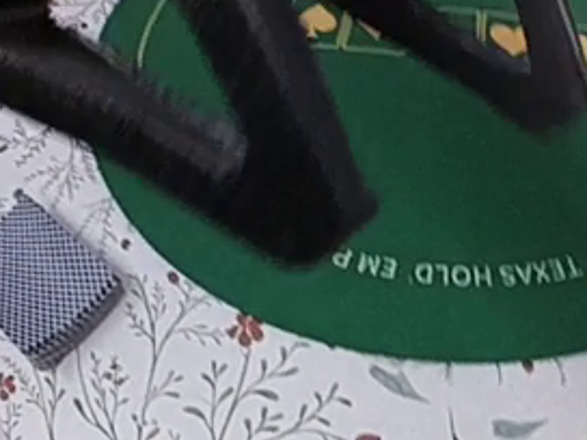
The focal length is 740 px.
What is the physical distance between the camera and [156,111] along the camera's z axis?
9.4cm

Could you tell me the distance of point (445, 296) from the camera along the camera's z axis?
35.6 centimetres

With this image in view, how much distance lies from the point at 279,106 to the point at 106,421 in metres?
0.29

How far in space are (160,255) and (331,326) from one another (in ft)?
0.33

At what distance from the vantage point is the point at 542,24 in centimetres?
13.9

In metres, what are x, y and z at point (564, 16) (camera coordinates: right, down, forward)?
(0.053, -0.041, 0.136)

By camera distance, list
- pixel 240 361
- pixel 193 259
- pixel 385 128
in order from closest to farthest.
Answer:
1. pixel 240 361
2. pixel 193 259
3. pixel 385 128

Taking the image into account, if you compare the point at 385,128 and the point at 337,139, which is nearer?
the point at 337,139

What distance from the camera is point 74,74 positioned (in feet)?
0.32

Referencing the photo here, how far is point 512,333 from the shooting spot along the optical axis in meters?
0.34

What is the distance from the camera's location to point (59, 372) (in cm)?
35.1

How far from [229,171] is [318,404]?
0.26m

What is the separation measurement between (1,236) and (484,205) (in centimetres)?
26.1

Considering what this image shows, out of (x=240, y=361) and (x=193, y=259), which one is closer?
(x=240, y=361)

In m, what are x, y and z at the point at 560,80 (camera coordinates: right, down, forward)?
(0.053, -0.029, 0.140)

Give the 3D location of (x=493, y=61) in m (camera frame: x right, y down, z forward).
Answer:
(0.042, -0.034, 0.150)

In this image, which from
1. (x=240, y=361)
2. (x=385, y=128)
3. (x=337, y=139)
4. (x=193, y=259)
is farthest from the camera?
(x=385, y=128)

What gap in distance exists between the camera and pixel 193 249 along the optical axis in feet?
1.27

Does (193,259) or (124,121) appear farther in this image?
(193,259)

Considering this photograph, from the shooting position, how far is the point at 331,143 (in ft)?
0.27

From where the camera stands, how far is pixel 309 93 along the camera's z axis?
8.0 cm

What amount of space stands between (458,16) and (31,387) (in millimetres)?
358

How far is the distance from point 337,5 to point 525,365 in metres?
0.22
